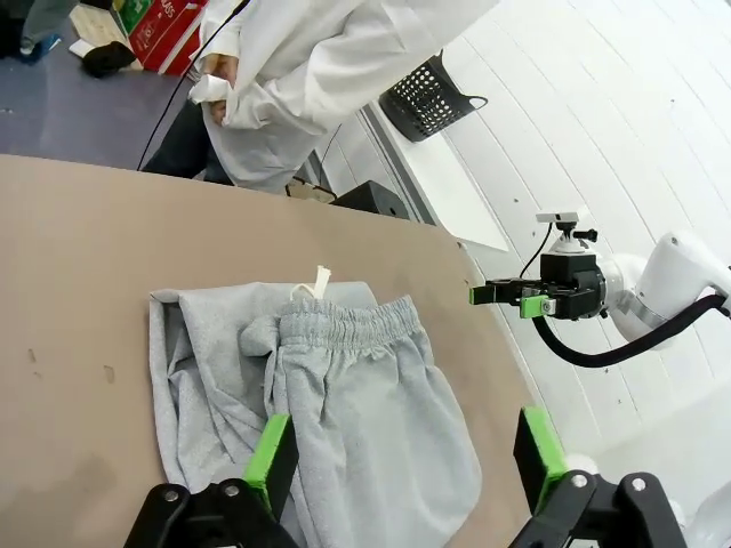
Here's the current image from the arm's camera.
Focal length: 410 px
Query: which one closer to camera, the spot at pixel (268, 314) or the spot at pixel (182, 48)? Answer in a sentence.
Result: Of the spot at pixel (268, 314) and the spot at pixel (182, 48), nearest the camera position is the spot at pixel (268, 314).
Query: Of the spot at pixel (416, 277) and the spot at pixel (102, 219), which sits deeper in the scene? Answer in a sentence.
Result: Of the two, the spot at pixel (416, 277) and the spot at pixel (102, 219), the farther is the spot at pixel (416, 277).
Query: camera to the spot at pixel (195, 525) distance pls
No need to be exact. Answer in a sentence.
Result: The z-distance from the camera to the spot at pixel (195, 525) is 8 centimetres.
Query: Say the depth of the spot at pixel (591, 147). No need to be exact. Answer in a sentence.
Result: Looking through the camera, the spot at pixel (591, 147) is about 159 centimetres away.
